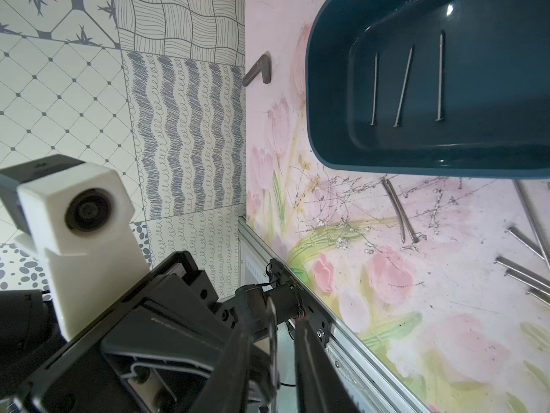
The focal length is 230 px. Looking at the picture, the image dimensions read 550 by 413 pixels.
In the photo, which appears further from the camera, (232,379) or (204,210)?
(204,210)

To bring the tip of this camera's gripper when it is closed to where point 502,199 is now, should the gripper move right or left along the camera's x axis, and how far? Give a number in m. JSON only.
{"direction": "right", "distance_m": 0.192}

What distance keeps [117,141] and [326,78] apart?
1.508ft

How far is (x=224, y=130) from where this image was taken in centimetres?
61.3

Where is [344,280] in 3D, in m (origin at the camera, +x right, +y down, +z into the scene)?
(0.111, 0.109, 0.372)

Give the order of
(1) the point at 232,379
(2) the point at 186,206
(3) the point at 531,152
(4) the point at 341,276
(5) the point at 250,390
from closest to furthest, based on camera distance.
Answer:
(1) the point at 232,379 < (5) the point at 250,390 < (3) the point at 531,152 < (4) the point at 341,276 < (2) the point at 186,206

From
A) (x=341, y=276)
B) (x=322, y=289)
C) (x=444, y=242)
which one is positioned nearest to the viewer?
(x=444, y=242)

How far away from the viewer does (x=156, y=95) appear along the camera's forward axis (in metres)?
0.505

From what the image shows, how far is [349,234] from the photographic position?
13.72 inches

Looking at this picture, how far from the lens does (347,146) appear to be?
0.301 meters

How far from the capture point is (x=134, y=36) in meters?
0.453

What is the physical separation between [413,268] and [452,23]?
8.95 inches

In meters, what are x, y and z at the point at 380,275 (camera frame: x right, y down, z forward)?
(0.141, 0.086, 0.313)

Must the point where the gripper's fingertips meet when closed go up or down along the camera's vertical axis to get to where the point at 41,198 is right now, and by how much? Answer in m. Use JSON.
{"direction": "up", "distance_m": 0.052}

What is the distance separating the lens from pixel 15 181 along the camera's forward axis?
9.1 centimetres

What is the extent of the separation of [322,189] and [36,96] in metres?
0.542

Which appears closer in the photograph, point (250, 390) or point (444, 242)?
point (250, 390)

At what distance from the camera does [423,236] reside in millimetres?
258

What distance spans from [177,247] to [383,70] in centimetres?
61.4

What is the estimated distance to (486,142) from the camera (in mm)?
197

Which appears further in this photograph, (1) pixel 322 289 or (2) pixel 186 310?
(1) pixel 322 289

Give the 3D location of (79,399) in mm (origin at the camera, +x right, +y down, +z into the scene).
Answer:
(-87, 80, 102)

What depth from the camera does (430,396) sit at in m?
0.282

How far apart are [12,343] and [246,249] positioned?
0.572 metres

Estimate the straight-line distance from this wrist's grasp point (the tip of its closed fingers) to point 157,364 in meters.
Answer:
0.056

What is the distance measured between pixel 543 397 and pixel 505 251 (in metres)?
0.113

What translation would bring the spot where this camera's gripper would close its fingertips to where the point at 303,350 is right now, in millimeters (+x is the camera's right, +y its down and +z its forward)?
(11, -4, -18)
